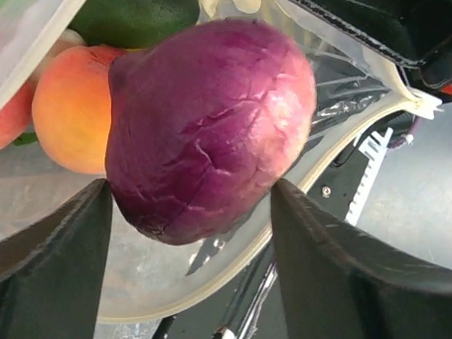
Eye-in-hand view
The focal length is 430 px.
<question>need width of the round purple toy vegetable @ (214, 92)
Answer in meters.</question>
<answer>0.064</answer>
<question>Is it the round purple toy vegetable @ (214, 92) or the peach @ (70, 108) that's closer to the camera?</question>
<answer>round purple toy vegetable</answer>
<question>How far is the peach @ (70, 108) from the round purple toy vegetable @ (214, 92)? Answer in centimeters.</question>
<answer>13.1</answer>
